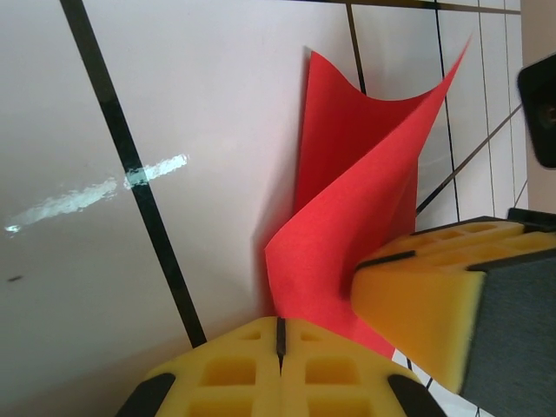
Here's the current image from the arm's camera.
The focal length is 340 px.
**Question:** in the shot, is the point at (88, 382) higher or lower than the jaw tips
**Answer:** lower

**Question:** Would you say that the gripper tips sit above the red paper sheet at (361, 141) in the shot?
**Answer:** no

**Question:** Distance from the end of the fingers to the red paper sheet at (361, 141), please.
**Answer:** around 3.0 in

